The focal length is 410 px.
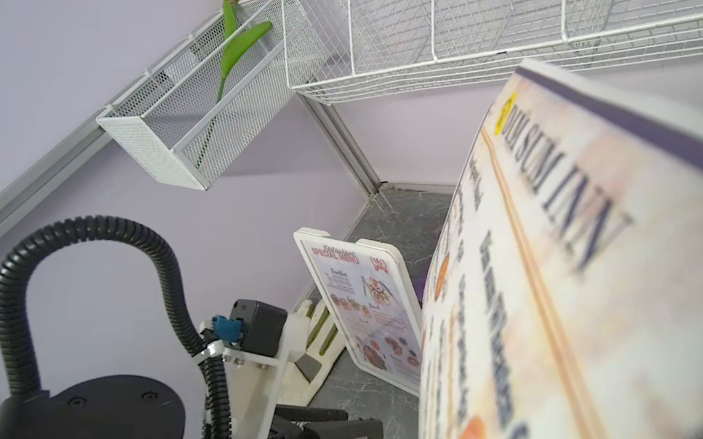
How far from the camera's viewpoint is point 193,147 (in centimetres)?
53.4

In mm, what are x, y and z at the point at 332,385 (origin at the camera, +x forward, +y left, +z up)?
(597, 24, -225)

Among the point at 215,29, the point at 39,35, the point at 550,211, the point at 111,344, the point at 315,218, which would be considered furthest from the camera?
the point at 315,218

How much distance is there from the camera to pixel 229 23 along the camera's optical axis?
0.672 m

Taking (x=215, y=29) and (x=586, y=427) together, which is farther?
(x=215, y=29)

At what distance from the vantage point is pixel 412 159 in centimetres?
76.3

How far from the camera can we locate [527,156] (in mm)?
91

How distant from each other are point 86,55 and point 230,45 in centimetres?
17.8

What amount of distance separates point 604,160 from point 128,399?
214mm

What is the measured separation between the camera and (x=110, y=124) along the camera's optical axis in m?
0.559

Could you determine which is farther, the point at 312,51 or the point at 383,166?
the point at 383,166

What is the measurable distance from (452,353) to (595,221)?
3.8 cm

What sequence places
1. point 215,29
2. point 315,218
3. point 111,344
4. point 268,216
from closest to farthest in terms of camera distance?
point 111,344
point 215,29
point 268,216
point 315,218

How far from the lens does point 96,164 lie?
0.605 meters

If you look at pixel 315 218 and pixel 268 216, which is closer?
pixel 268 216

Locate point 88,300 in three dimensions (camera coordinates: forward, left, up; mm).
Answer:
(599, 341, -103)

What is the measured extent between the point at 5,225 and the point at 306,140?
0.441 meters

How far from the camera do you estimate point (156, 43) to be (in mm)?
644

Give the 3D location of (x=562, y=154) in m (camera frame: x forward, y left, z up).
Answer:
(0.077, -0.042, 0.012)

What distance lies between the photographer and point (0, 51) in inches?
21.42

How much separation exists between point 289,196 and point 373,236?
16.9cm

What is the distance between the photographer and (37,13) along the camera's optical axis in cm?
56.4

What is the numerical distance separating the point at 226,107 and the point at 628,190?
0.547 metres
